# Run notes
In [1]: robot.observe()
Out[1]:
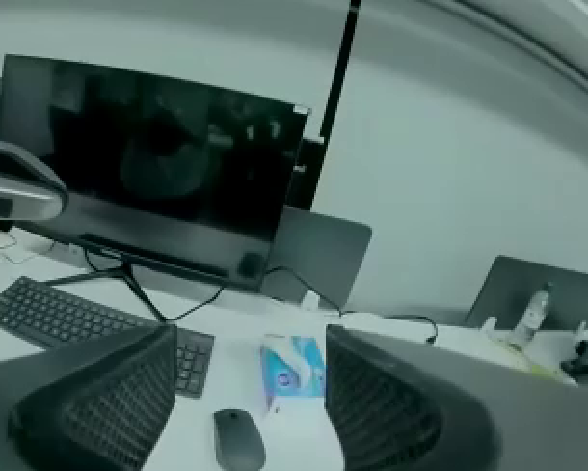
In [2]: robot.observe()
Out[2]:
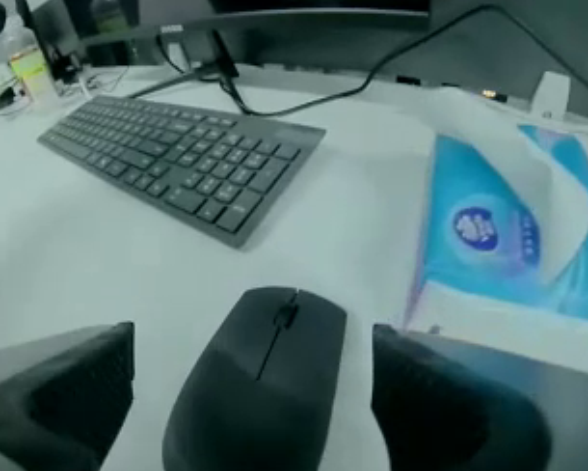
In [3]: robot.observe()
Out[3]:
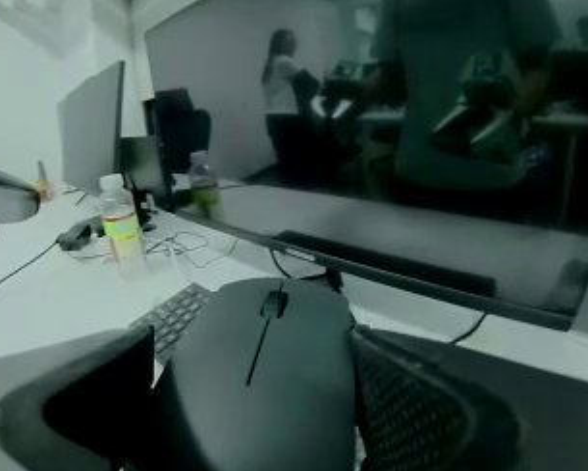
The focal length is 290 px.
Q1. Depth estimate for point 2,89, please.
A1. 1.155 metres

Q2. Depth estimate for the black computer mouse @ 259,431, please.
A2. 0.068 metres

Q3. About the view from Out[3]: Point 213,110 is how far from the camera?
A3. 0.375 metres

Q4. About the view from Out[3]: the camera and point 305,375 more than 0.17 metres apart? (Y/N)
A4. N

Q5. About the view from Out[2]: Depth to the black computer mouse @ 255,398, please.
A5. 0.107 metres

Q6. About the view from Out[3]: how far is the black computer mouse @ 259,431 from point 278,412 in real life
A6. 0.007 metres

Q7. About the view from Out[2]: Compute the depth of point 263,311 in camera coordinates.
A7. 0.143 metres

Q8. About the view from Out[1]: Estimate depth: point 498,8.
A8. 0.710 metres

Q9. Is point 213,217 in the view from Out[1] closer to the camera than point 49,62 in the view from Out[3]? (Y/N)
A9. Y

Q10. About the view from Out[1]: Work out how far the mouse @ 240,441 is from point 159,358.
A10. 0.351 metres

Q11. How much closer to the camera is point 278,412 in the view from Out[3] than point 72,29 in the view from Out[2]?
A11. 0.495 metres

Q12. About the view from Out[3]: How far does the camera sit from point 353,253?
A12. 0.338 metres

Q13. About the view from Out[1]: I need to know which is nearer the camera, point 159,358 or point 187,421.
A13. point 159,358

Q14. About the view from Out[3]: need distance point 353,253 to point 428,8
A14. 0.255 metres

